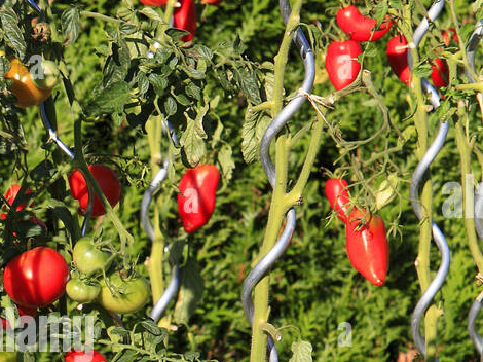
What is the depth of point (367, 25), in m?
5.304
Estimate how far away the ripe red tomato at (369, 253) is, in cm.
514.6
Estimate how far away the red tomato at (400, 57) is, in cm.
542.9
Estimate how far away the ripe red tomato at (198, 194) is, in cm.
516.0
